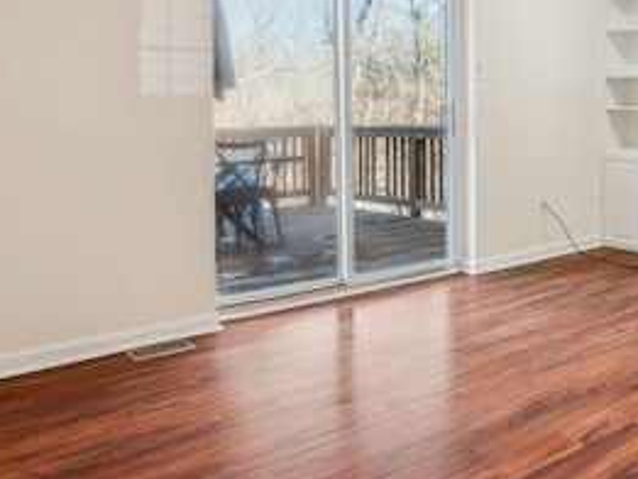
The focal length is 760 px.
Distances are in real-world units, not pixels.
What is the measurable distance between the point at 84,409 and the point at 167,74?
160 centimetres

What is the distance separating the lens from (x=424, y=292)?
4.68 meters

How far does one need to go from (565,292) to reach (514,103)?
1.41 metres

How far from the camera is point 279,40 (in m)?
4.27

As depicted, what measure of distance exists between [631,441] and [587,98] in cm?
364

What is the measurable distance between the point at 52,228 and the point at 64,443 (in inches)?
43.9

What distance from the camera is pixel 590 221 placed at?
18.7ft

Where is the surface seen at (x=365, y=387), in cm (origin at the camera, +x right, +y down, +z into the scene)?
(21, 59, 317)

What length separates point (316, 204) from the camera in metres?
4.57

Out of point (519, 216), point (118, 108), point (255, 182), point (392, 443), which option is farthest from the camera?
point (519, 216)

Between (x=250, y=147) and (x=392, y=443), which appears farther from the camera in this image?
(x=250, y=147)

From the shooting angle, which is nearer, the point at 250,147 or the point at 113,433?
the point at 113,433

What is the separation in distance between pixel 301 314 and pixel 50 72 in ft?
5.88

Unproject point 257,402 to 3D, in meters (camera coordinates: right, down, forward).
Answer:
(-0.22, 0.62, 3.10)

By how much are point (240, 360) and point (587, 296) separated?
208 centimetres

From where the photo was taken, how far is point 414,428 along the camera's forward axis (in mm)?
2748

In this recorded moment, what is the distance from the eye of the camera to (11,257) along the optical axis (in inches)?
140

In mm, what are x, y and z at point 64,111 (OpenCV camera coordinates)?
(-1124, -596, 3576)

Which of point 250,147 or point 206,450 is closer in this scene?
point 206,450

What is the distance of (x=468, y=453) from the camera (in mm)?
2531

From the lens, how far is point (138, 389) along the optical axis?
3333mm

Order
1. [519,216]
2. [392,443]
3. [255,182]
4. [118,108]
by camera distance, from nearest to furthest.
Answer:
1. [392,443]
2. [118,108]
3. [255,182]
4. [519,216]

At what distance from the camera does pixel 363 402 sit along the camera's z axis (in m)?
3.02
